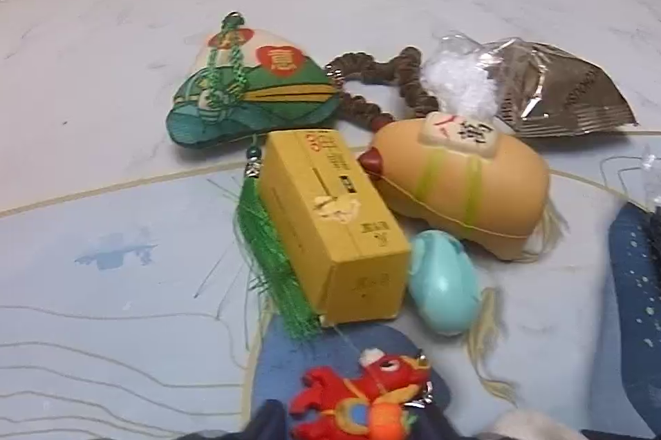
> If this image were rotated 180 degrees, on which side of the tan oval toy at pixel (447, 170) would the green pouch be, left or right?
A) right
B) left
A
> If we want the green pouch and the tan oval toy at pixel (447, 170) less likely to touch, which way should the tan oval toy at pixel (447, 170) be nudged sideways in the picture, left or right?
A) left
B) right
B
